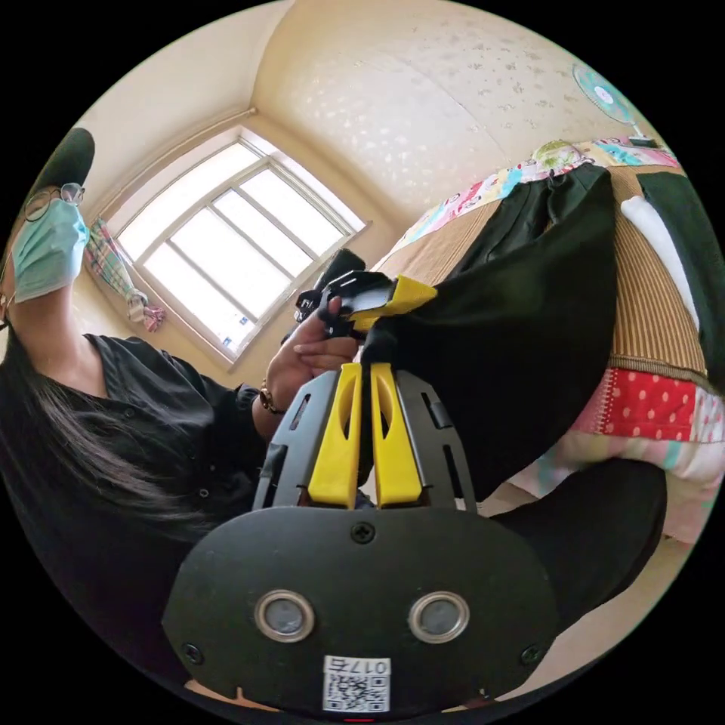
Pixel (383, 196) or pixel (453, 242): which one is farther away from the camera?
Pixel (383, 196)

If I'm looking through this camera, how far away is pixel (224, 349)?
1.52 meters

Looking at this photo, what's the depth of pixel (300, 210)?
1.72 meters

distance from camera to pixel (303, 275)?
1.74 meters

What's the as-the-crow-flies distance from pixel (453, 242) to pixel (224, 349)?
1.73 meters

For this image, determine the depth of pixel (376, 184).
1.52 meters

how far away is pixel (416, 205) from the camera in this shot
1.49 meters

